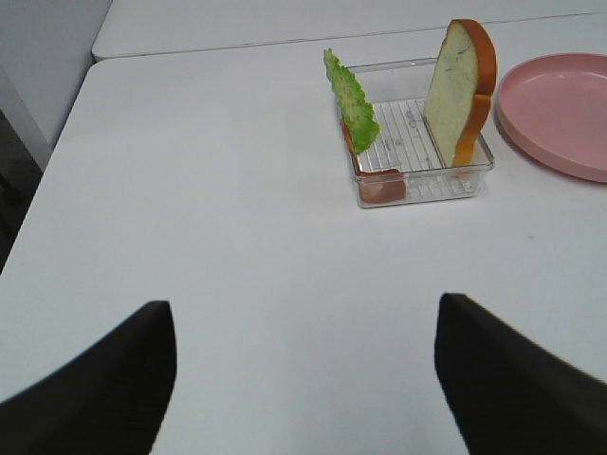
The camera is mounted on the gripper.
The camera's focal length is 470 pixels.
Which direction in the picture, right or left, would the lettuce travel if it were pushed directly away from the gripper? right
Would at least one of these be false in the camera view: 'the lettuce is left of the gripper', 'the gripper is right of the lettuce'? yes
